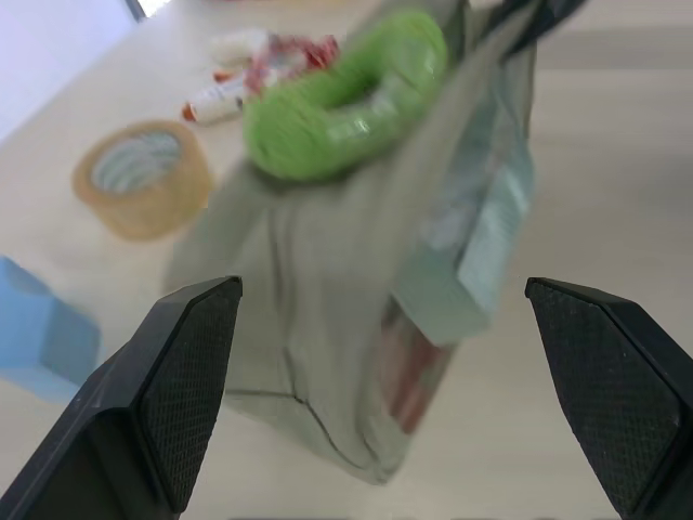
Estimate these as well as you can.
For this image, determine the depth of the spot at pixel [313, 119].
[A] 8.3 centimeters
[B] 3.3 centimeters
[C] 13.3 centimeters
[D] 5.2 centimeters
C
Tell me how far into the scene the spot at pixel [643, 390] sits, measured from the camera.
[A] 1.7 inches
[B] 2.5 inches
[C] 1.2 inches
B
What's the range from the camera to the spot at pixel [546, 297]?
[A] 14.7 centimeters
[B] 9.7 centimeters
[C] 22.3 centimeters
B
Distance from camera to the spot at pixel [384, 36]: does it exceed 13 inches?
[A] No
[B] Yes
A
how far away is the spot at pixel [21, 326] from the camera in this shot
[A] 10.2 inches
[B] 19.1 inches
A
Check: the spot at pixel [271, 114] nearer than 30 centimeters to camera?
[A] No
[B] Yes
B
